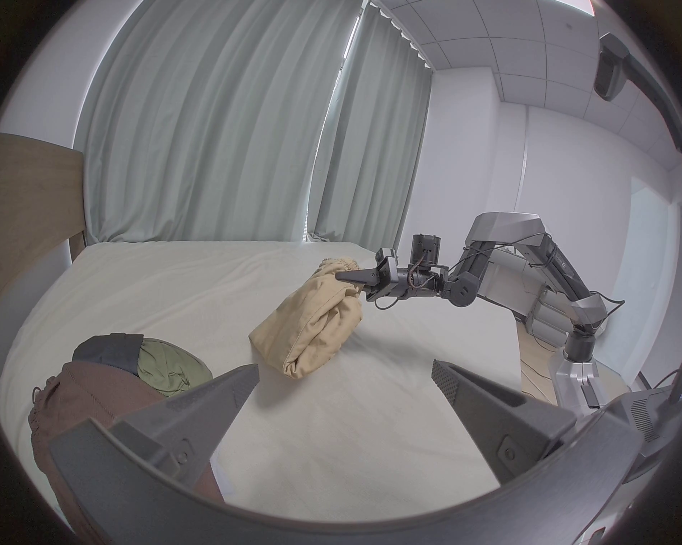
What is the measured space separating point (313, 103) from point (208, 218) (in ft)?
3.45

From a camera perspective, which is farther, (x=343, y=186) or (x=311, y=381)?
(x=343, y=186)

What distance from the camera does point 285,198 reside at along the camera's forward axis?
4.025 feet

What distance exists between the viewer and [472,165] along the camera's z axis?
1.59m

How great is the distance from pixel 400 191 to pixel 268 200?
148.7 cm

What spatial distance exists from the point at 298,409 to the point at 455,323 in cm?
62.6

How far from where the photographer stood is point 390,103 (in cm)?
139.7

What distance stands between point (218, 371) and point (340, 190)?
1.49m

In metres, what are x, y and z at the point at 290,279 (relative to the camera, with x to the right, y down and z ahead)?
(-0.195, 0.027, 0.702)

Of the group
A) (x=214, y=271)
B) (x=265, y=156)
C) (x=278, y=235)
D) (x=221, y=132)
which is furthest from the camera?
(x=278, y=235)

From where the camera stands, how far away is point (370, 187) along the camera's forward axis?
1699 mm

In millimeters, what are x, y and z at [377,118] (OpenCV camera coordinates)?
(334, -1415, 1387)

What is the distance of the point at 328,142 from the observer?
1.22 meters

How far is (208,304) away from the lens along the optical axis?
0.43m

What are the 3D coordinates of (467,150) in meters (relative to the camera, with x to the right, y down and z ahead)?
(1.402, -1.355, 1.580)

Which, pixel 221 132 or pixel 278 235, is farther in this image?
pixel 278 235

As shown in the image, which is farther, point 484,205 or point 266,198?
point 484,205

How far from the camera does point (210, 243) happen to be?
0.93 metres

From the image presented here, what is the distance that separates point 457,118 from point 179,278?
2821 millimetres

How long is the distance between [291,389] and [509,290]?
9.392ft

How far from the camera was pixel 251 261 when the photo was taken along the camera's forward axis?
2.602ft

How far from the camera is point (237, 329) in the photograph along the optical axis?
383mm

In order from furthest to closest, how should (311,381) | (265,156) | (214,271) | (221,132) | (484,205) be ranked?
(484,205)
(265,156)
(221,132)
(214,271)
(311,381)
